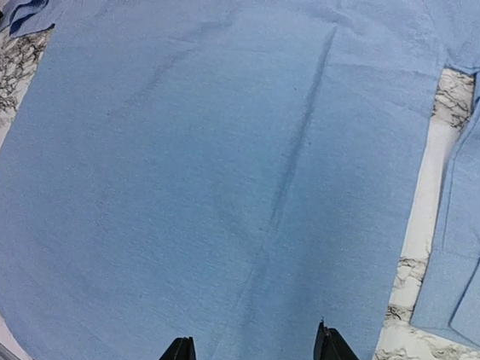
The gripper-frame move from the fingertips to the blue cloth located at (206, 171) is 1.1 inches to the left, 0.5 inches up and 5.7 inches forward.
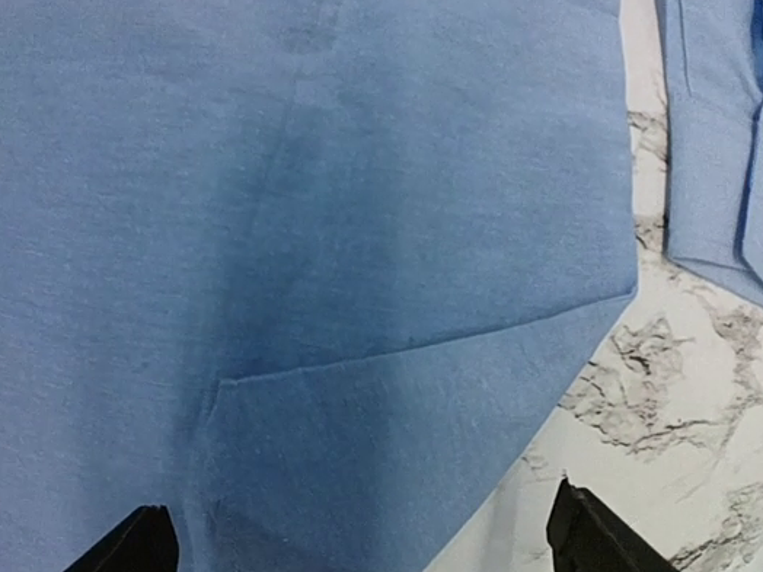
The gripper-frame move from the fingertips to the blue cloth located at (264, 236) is 0.8 inches to the left, 1.8 inches up and 1.9 inches forward.
